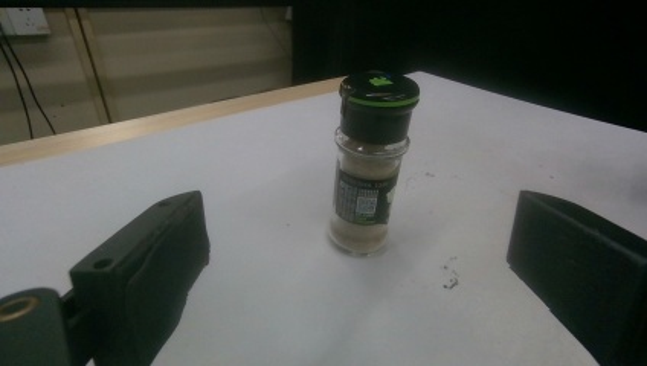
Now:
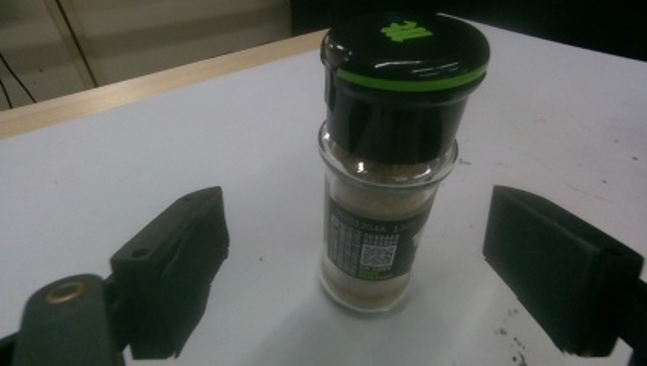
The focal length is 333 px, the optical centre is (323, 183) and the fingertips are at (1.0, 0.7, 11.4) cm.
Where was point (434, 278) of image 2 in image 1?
[404, 239]
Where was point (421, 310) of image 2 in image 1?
[395, 254]
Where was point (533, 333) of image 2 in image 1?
[464, 268]
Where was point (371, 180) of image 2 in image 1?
[363, 154]
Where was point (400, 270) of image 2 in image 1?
[380, 220]
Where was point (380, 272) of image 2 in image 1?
[368, 217]
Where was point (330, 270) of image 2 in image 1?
[336, 223]
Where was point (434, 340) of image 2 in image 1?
[401, 269]
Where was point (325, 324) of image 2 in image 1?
[332, 262]
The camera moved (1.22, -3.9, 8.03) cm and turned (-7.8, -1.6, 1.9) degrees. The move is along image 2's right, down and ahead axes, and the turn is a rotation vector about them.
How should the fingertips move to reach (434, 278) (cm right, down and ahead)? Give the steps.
Same point in image 1: (404, 239)
Lens distortion: small
With the camera's turn undone = (404, 239) rotated by (7.8, 1.6, -1.9) degrees = (414, 191)
Shift in y = 191 − 278 = -87 px
Pixels from centre = 191 − 183 = 8 px
Depth = (focal length × move down − pixels from centre × move ahead) / shift = (333 × (-3.9) − 8 × 8.03) / (-87) = (-1298.7 − 64.24) / (-87) = -1362.94 / (-87) = 15.7 cm
Right of the camera = (x − centre x) × depth / focal length = (434 − 323) × 15.7 / 333 = 5.2 cm
Down from the camera = (y − centre y) × depth / focal length = (278 − 183) × 15.7 / 333 = 4.5 cm
From the fingertips = (right, down, depth) − fingertips = (5.2, 4.5, 15.7) − (1.0, 0.7, 11.4) = (4.2, 3.8, 4.3) cm
If I closed now, would that point be between the fingertips? no
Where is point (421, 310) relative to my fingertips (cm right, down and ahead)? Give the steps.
Same point in image 1: (395, 254)
Lens distortion: small
With the camera's turn undone = (395, 254) rotated by (7.8, 1.6, -1.9) degrees = (405, 205)
Shift in y = 205 − 310 = -105 px
Pixels from centre = 205 − 183 = 22 px
Depth = (focal length × move down − pixels from centre × move ahead) / shift = (333 × (-3.9) − 22 × 8.03) / (-105) = (-1298.7 − 176.66) / (-105) = -1475.36 / (-105) = 14.1 cm
Right of the camera = (x − centre x) × depth / focal length = (421 − 323) × 14.1 / 333 = 4.1 cm
Down from the camera = (y − centre y) × depth / focal length = (310 − 183) × 14.1 / 333 = 5.4 cm
From the fingertips = (right, down, depth) − fingertips = (4.1, 5.4, 14.1) − (1.0, 0.7, 11.4) = (3.1, 4.7, 2.7) cm
If I closed now, would that point be between the fingertips? no
